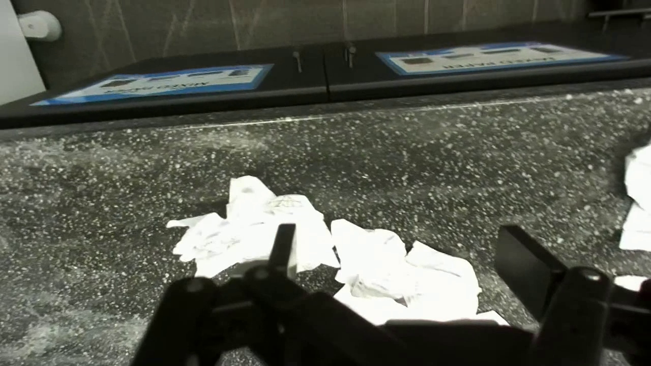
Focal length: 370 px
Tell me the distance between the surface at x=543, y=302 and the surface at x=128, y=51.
It's about 122.1cm.
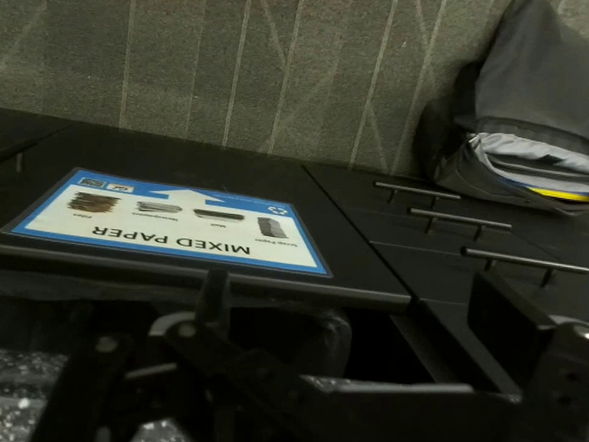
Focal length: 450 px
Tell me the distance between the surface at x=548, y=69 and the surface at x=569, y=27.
It's about 12.9cm.
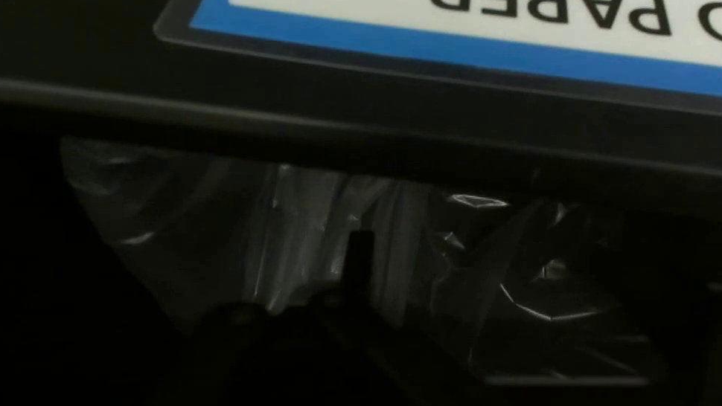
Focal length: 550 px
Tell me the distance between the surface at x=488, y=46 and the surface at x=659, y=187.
It's about 5.5cm.
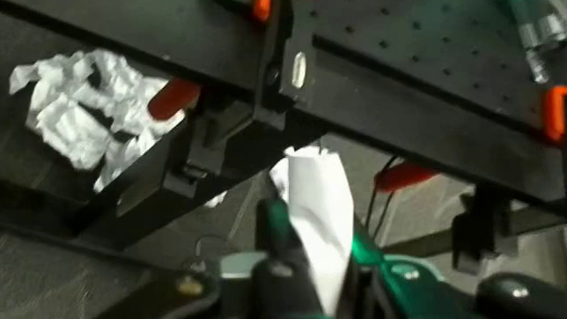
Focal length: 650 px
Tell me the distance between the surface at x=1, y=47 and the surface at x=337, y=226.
It's about 102.6cm.
